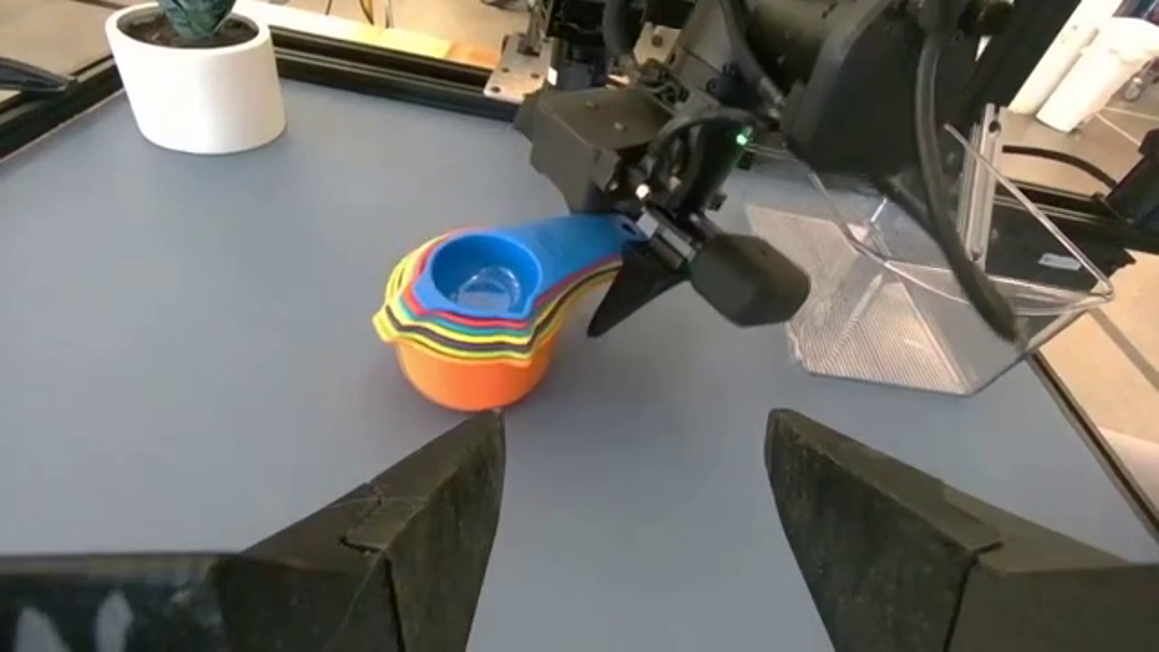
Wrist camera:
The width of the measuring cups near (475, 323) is 7.4 centimeters.
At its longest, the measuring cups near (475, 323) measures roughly 10.5 centimeters.
